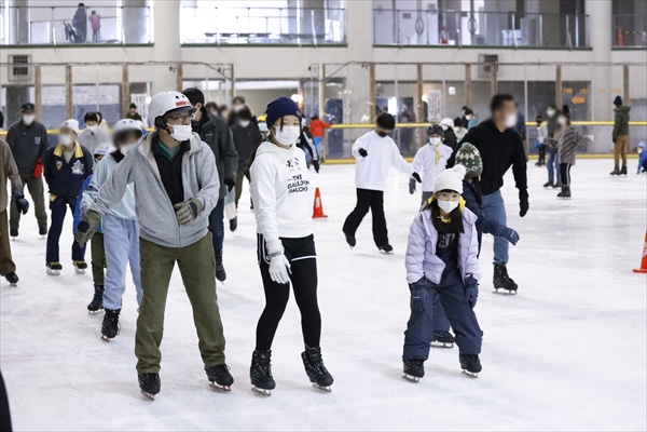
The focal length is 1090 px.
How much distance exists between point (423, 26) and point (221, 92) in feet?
86.7

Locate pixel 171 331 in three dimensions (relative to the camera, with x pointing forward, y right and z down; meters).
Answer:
(7.59, -1.05, 0.80)

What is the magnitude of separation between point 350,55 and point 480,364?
28.1 m

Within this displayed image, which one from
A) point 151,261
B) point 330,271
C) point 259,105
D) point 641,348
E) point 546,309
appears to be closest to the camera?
point 151,261

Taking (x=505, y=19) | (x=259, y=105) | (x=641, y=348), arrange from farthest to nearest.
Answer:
(x=259, y=105)
(x=641, y=348)
(x=505, y=19)

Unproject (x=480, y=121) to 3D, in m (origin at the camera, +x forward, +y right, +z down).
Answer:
(2.54, 0.36, -0.22)

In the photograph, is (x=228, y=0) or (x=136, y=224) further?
(x=228, y=0)

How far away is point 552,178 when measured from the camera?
2122 centimetres

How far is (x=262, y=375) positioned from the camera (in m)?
5.77

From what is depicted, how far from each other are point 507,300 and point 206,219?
3.69 meters

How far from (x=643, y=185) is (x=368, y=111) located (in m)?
13.0

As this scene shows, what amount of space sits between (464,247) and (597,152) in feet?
87.1

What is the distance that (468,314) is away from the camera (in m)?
6.08

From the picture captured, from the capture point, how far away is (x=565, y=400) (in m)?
5.66

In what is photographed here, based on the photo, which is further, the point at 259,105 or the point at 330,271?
the point at 259,105

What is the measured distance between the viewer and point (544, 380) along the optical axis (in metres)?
6.06

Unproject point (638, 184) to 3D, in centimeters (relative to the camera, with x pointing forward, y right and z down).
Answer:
(2225, 641, -65)

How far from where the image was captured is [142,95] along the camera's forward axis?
30203 mm

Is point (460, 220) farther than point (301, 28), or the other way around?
point (301, 28)

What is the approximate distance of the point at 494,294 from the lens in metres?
8.99

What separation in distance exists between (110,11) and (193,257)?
2727 centimetres

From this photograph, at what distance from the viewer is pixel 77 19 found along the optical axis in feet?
82.4

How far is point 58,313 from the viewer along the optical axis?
27.2ft
